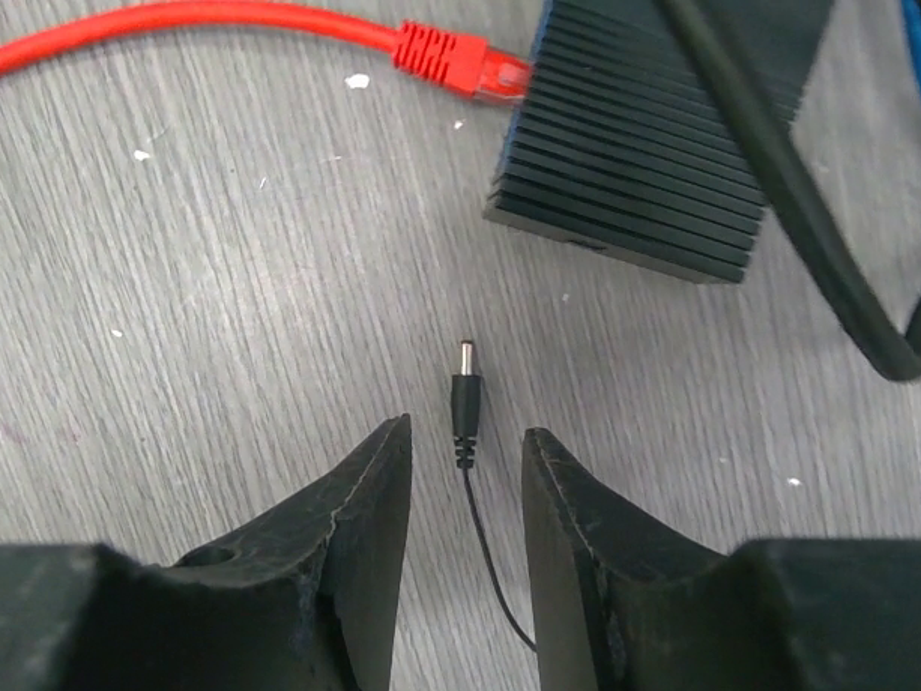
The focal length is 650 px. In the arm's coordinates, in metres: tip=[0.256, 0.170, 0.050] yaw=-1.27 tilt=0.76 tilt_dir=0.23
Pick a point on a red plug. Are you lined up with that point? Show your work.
Red plug: at (452, 59)
Where the gripper would land if lowered vertically: (452, 406)
Offset right in the image ≈ -0.002 m
Offset up in the image ≈ 0.089 m
Image right, in the arm's axes = (cos(yaw), sin(yaw)) = (cos(-1.27), sin(-1.27)) = (0.296, -0.955)
Image up, in the arm's axes = (-sin(yaw), cos(yaw)) = (0.955, 0.296)
Move = offset right * image right + offset up * image up = -0.002 * (0.296, -0.955) + 0.089 * (0.955, 0.296) = (0.084, 0.028) m
Goal = tip + move = (0.256, 0.170) + (0.084, 0.028) = (0.340, 0.198) m
Distance to move = sqrt(0.084^2 + 0.028^2) = 0.089 m
Lined up (within 0.02 m)? 0.089 >= 0.02, so no
